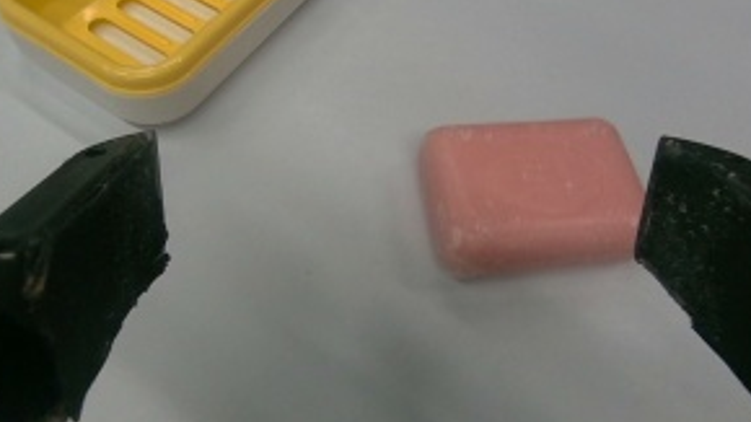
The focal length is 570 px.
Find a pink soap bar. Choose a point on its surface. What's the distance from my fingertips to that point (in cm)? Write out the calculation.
Where the fingertips would meet: pixel (388, 169), depth ≈ 11.2 cm
Pink soap bar: pixel (532, 185), depth ≈ 19.7 cm
Forward = object depth - fingertip depth = 19.7 - 11.2 = 8.5 cm
Right of the fingertips ≈ 5.7 cm
Down from the fingertips ≈ 1.0 cm
Total distance = √(forward² + right² + down²) = √(8.5² + 5.7² + 1.0²) = 10.3 cm
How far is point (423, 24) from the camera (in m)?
0.277
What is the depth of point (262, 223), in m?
0.213
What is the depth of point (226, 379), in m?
0.182
